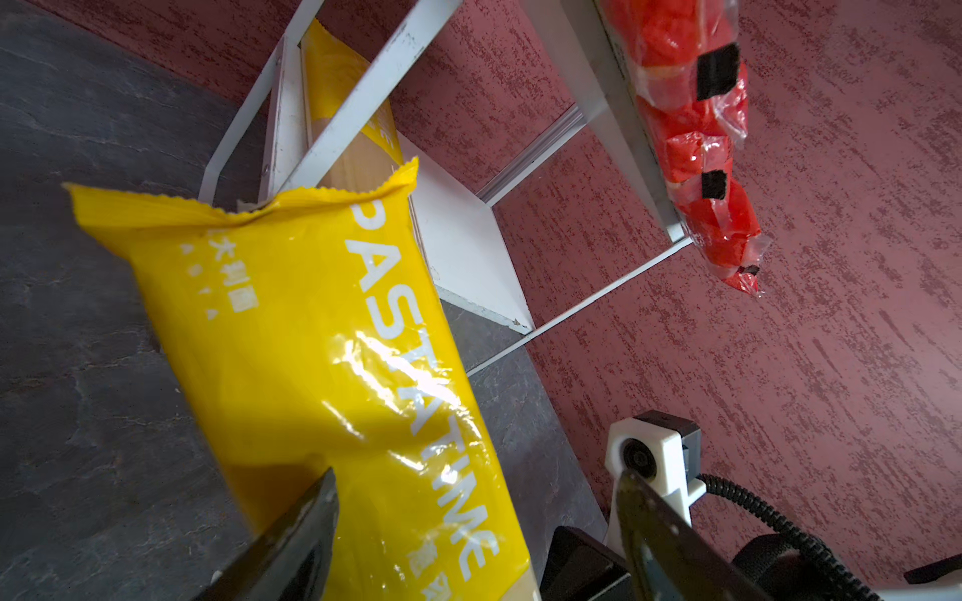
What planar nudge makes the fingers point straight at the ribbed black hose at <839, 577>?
Right: 19.4 cm; down: 11.8 cm.

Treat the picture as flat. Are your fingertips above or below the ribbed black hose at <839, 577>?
Above.

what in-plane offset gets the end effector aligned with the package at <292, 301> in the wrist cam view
Left: 4.9 cm; up: 4.7 cm.

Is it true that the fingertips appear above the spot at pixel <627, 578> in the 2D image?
Yes.

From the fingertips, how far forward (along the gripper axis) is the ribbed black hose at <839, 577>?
3.5 cm.

